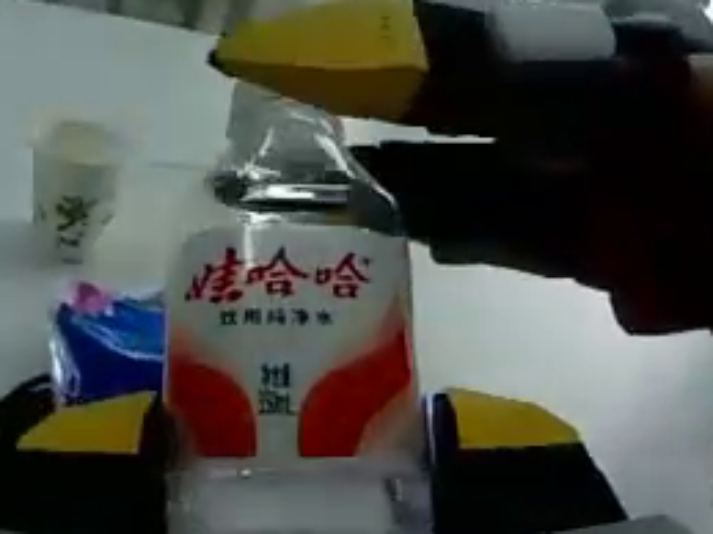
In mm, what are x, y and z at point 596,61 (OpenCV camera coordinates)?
(58, -45, 122)

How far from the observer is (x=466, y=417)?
0.104 meters

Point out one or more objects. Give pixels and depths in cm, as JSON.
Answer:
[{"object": "cup", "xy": [75, 183], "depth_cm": 32.8}]

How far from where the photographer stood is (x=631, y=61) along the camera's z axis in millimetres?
131

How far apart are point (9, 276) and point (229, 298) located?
11.77 inches

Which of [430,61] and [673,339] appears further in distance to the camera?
[673,339]

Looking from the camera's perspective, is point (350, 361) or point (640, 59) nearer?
point (350, 361)

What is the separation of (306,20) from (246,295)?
0.065 m

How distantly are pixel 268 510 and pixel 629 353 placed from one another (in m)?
0.570

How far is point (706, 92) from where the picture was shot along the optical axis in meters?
0.142

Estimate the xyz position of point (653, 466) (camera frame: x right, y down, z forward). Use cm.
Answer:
(24.1, 17.4, 41.2)

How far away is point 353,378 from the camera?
0.098m

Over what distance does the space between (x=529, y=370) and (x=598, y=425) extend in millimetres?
79

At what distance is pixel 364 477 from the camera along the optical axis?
9.3 centimetres

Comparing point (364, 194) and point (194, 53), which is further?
point (194, 53)

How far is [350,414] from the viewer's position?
9.6 centimetres

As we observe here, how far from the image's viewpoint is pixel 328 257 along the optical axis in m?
0.103

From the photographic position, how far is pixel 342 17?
12.2cm
